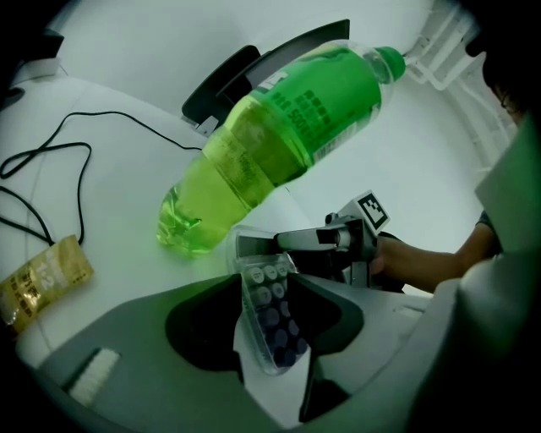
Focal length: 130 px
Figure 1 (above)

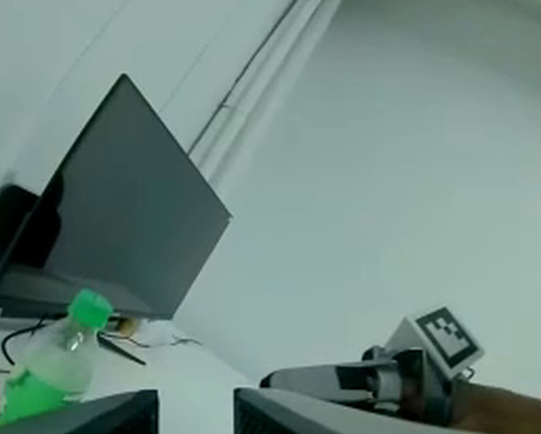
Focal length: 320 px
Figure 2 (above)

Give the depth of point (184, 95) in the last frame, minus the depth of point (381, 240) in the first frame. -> 27.9 inches
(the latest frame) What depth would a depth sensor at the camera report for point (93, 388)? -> 18.2 inches
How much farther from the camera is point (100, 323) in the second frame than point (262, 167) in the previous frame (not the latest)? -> 5.4 inches
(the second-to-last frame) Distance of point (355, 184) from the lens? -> 36.7 inches
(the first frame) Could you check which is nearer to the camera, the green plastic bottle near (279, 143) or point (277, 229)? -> the green plastic bottle near (279, 143)
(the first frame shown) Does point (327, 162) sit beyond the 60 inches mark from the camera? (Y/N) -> N
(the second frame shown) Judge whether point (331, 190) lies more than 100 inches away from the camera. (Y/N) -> N
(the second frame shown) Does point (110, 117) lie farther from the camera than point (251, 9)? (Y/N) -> N
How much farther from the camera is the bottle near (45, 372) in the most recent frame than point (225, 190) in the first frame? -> 4.0 inches
